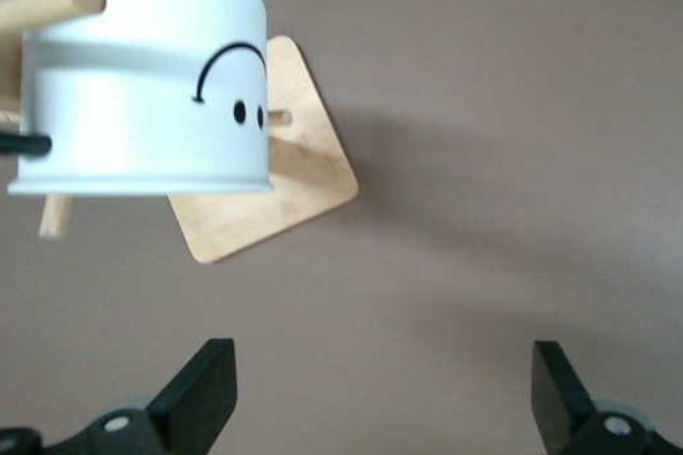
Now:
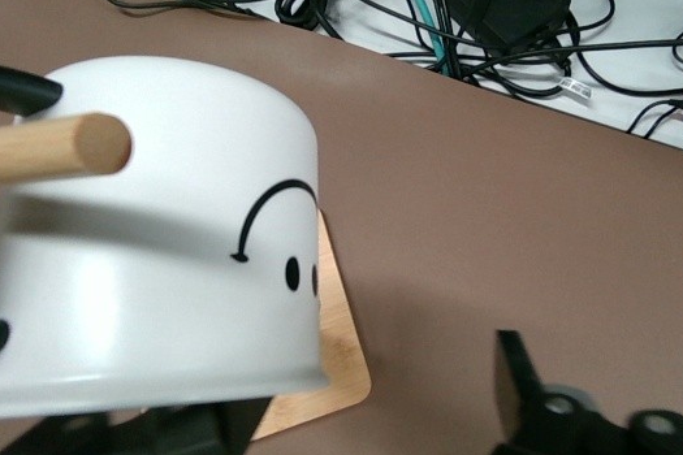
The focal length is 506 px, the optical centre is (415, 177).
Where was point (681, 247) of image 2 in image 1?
[624, 46]
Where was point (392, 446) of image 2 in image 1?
[380, 229]
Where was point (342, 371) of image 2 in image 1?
[332, 176]
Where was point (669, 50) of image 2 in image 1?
out of view
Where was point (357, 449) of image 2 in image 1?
[352, 234]
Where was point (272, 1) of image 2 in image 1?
out of view
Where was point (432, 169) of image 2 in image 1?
out of view
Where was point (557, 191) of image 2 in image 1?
[511, 4]
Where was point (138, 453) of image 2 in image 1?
on the gripper
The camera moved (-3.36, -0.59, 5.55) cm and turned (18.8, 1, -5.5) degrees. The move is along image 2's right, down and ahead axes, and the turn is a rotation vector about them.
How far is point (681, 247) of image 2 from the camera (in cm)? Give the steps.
In image 1: (624, 46)
Lens distortion: small
Corrected for the turn = (624, 46) rotated by (-18.8, -1, 5.5) degrees = (612, 234)
Disparity in x = 612 - 681 = -69 px
Pixels from centre = 612 - 415 = 197 px
Depth = (focal length · move right - pixels from centre · move ahead) / disparity = (506 · (-3.36) - 197 · 5.55) / (-69) = (-1700.16 - 1093.35) / (-69) = -2793.51 / (-69) = 40.5 cm
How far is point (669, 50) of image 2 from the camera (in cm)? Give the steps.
In image 1: out of view, so can't triangulate
Depth by eye ≈ 48.4 cm
